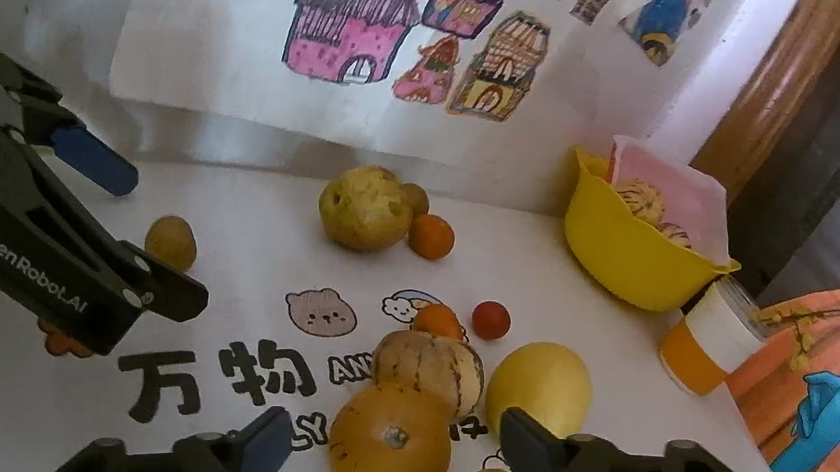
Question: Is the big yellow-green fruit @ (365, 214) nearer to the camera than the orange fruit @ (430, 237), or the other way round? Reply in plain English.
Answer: Checking the orange fruit @ (430, 237) against the big yellow-green fruit @ (365, 214), the one with less depth is the big yellow-green fruit.

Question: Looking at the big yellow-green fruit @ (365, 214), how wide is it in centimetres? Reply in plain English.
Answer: A grasp on the big yellow-green fruit @ (365, 214) requires a jaw opening of about 5.0 centimetres.

